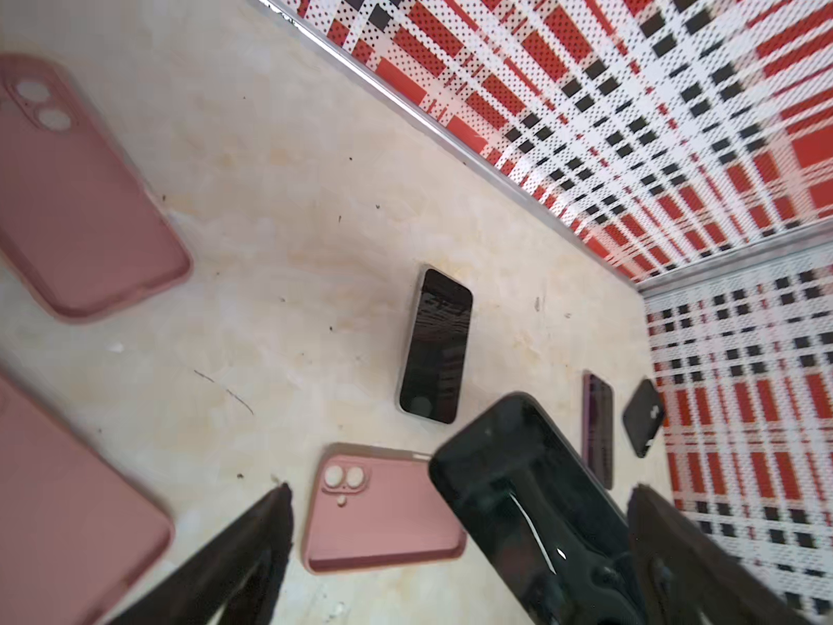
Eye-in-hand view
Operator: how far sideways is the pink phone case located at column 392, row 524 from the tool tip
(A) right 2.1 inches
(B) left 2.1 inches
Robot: B
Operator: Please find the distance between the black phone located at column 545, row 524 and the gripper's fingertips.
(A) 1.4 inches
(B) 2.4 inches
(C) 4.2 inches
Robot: C
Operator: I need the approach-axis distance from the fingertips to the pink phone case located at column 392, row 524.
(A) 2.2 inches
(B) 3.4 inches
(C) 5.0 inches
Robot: C
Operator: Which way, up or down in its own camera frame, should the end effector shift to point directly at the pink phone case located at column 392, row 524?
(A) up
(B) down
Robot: B
